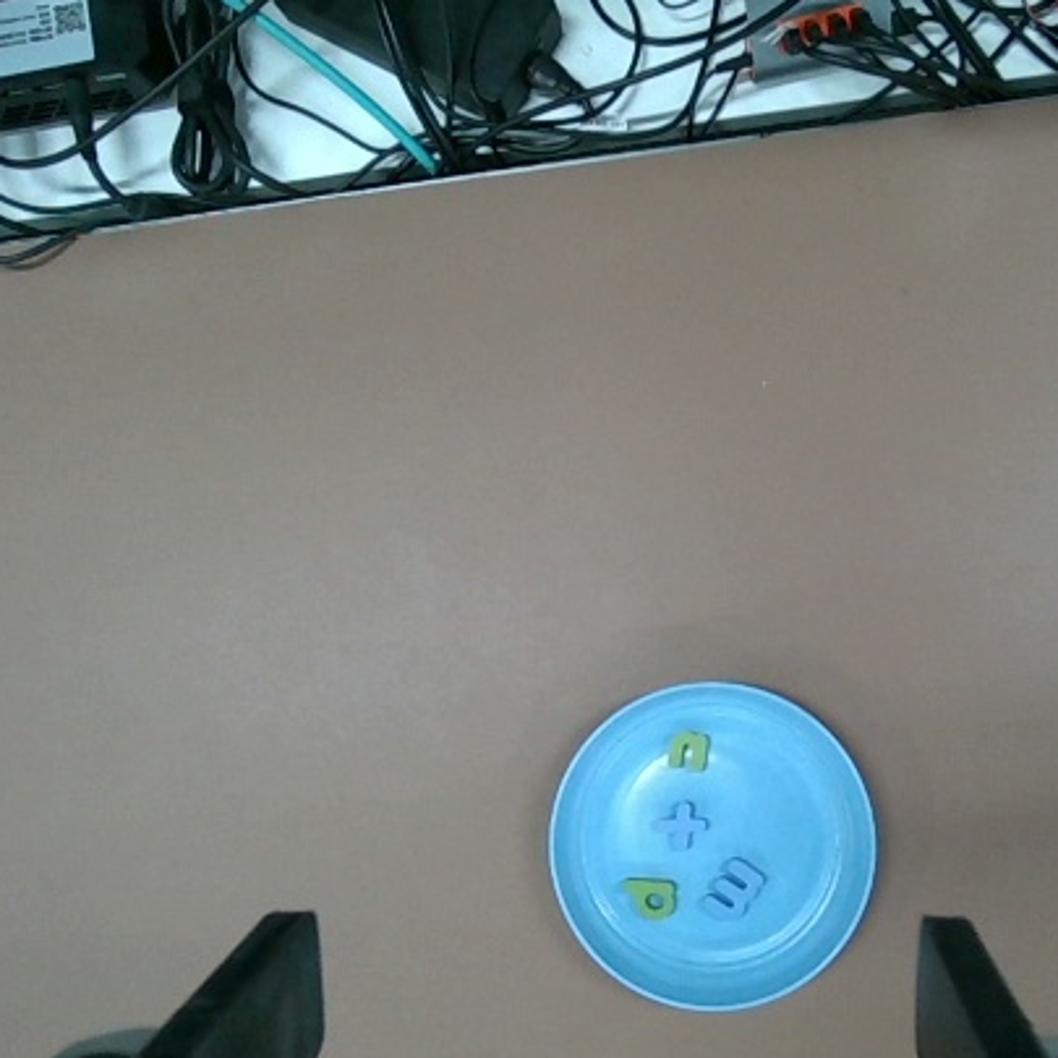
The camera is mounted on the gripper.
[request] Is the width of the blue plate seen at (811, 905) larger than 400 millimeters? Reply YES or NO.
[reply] NO
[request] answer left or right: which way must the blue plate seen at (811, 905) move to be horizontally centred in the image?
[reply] left
